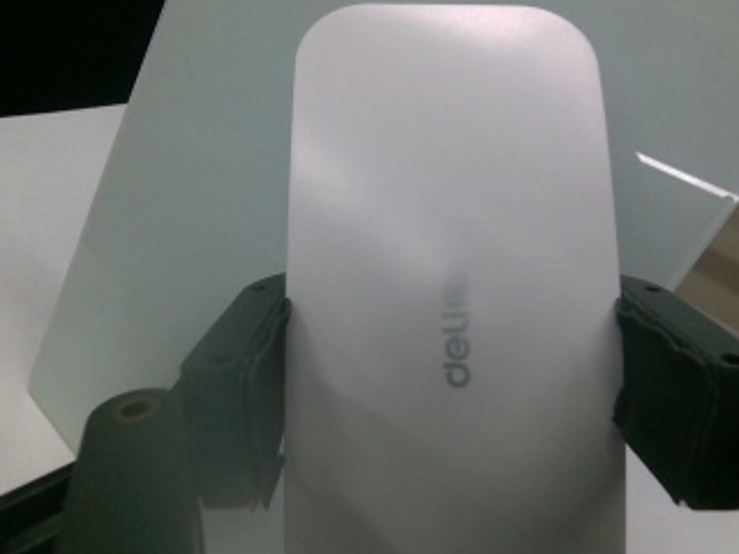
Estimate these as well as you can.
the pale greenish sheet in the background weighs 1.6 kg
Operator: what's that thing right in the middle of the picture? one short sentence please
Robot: it's a smooth, pale silvery item with rounded corners and a deli logo.
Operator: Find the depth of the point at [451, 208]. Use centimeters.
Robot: 8.9
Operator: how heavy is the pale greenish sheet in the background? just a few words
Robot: about 1.6 kg
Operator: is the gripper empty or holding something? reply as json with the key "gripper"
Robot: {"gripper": "holding something"}
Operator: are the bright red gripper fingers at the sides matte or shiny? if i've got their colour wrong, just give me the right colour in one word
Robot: black
